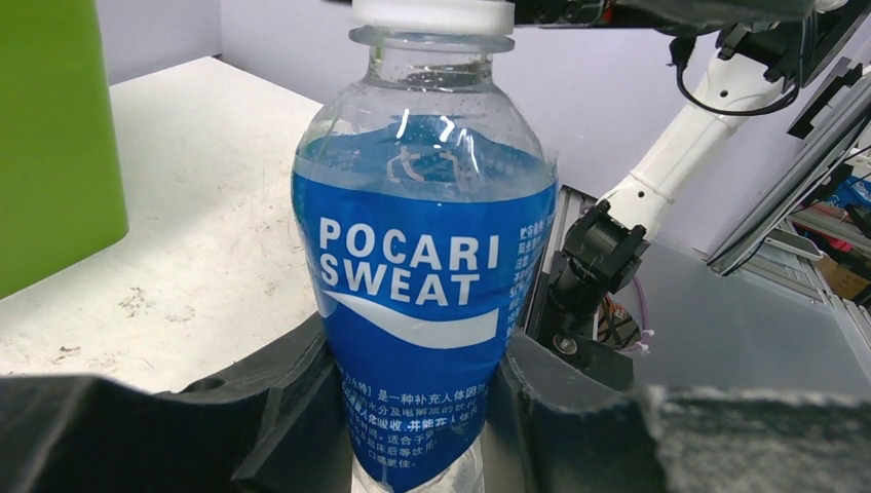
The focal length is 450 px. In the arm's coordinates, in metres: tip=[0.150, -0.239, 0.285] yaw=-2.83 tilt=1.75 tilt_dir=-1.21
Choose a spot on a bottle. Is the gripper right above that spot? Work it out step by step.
Bottle: pixel (424, 177)
Where the gripper would land: below the image
Error right in the image ~ -0.015 m
Error up in the image ~ -0.041 m, after correcting for the viewing angle (in raw pixels, the point is above the landing spot)
Image right, in the arm's axes = (cos(yaw), sin(yaw)) = (cos(-2.83), sin(-2.83)) = (-0.952, -0.307)
Image up, in the arm's axes = (-sin(yaw), cos(yaw)) = (0.307, -0.952)
Move = error right * image right + error up * image up = -0.015 * (-0.952, -0.307) + (-0.041) * (0.307, -0.952) = (0.002, 0.044) m
New position = tip + move = (0.150, -0.239) + (0.002, 0.044) = (0.152, -0.195) m
Length of the move = sqrt(0.002**2 + 0.044**2) = 0.044 m
Lined up (within 0.02 m)? 0.044 >= 0.02, so no
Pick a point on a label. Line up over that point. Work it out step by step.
Label: pixel (421, 264)
Where the gripper would land: below the image
Error right in the image ~ -0.012 m
Error up in the image ~ -0.048 m, after correcting for the viewing angle (in raw pixels, the point is above the landing spot)
Image right, in the arm's axes = (cos(yaw), sin(yaw)) = (cos(-2.83), sin(-2.83)) = (-0.952, -0.307)
Image up, in the arm's axes = (-sin(yaw), cos(yaw)) = (0.307, -0.952)
Move = error right * image right + error up * image up = -0.012 * (-0.952, -0.307) + (-0.048) * (0.307, -0.952) = (-0.003, 0.049) m
New position = tip + move = (0.150, -0.239) + (-0.003, 0.049) = (0.147, -0.190) m
Length of the move = sqrt((-0.003)**2 + 0.049**2) = 0.049 m
Lined up already (within 0.02 m)? 0.049 >= 0.02, so no
